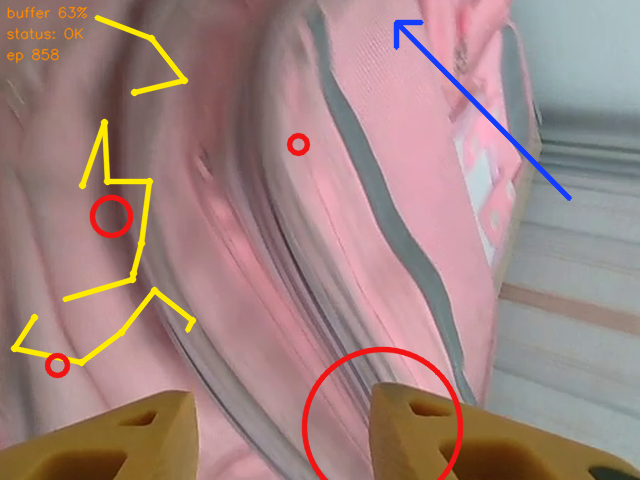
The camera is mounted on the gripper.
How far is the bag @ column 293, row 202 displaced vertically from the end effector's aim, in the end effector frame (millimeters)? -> 6 mm up
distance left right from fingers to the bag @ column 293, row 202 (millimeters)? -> 4 mm right
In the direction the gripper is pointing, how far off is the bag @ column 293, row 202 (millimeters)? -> About 72 mm
